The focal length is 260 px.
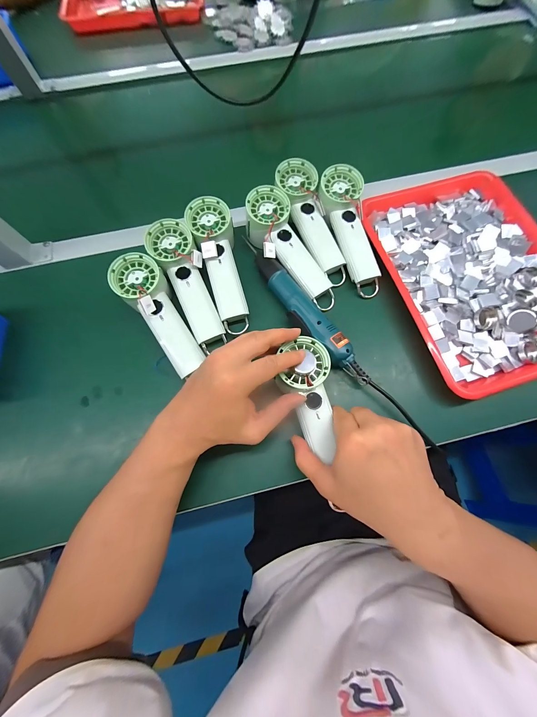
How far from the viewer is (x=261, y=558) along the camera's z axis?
16.65 inches

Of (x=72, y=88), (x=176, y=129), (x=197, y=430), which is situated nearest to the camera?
(x=197, y=430)

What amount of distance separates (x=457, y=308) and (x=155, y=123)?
1214 millimetres

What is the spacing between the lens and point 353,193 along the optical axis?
390mm

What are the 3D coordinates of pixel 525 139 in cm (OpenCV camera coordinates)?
(114.6, -97.4, 116.0)

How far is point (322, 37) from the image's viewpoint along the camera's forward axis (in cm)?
75.7

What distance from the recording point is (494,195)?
1.396ft

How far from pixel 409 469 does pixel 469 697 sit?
0.152 metres

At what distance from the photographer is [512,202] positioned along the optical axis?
1.364ft

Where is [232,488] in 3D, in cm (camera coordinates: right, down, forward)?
(-4.4, 15.9, 31.9)

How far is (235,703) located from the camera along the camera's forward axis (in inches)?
8.51

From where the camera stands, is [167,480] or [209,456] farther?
[209,456]

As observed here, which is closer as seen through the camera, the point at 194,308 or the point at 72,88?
the point at 194,308

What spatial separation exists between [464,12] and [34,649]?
1452 mm

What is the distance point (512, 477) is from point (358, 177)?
4.275ft

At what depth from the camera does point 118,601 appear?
24.4 centimetres

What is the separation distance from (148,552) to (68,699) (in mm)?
99

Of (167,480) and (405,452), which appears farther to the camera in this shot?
(167,480)

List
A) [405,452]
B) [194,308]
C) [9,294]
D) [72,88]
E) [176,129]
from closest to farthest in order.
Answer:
[405,452] < [194,308] < [9,294] < [72,88] < [176,129]

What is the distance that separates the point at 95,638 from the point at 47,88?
93.2cm

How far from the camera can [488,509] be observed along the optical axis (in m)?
1.123

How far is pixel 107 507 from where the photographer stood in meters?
0.260

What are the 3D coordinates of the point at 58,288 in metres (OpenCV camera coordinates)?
(-0.469, -0.156, 0.582)
